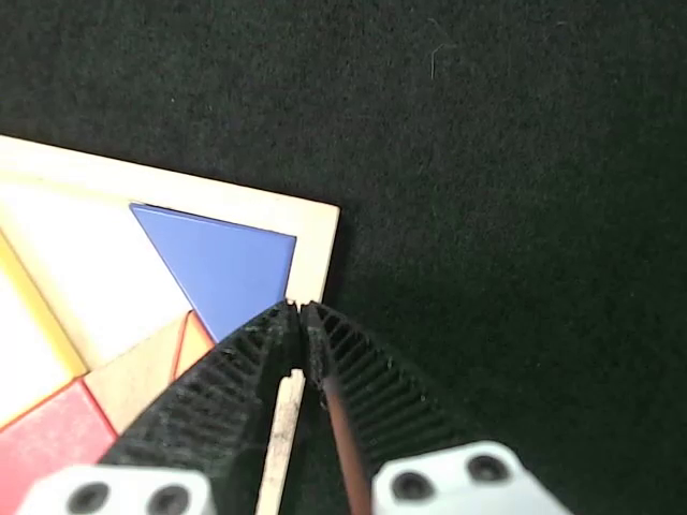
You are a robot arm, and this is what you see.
**Can you tell if the tray near <318, 231> is more than 30 centimetres away from the camera? Return a boolean.**
false

**What's the range from the camera to the spot at pixel <442, 212>? Round it.**
approx. 14 centimetres

**Depth reading at the spot at pixel <513, 112>? Round it.**
approx. 14 centimetres

**Tell me the distance between the camera and the spot at pixel <37, 205>. Round it.**
approx. 14 centimetres

**what depth is the spot at pixel <302, 402> at
Round it.**
approx. 14 centimetres

